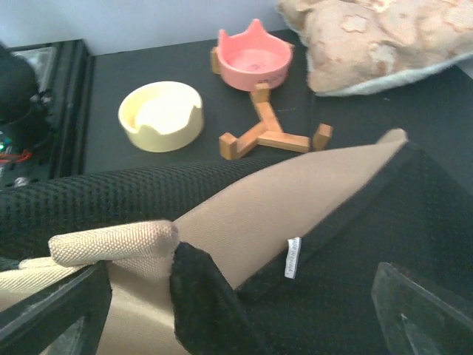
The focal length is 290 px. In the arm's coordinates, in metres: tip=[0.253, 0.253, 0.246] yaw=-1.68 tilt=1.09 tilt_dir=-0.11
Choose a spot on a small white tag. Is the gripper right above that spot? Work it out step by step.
Small white tag: at (293, 257)
Where the gripper would land: (238, 354)
Error right in the image ≈ 0.038 m
Error up in the image ≈ 0.047 m
Image right, in the arm's axes = (cos(yaw), sin(yaw)) = (cos(-1.68), sin(-1.68)) = (-0.109, -0.994)
Image up, in the arm's axes = (-sin(yaw), cos(yaw)) = (0.994, -0.109)
Move = error right × image right + error up × image up = 0.038 × (-0.109, -0.994) + 0.047 × (0.994, -0.109) = (0.043, -0.043) m
Goal = tip + move = (0.253, 0.253) + (0.043, -0.043) = (0.296, 0.210) m
Length of the move = √(0.043² + (-0.043)²) = 0.061 m
Lined up (within 0.02 m)? 0.061 ≥ 0.02, so no
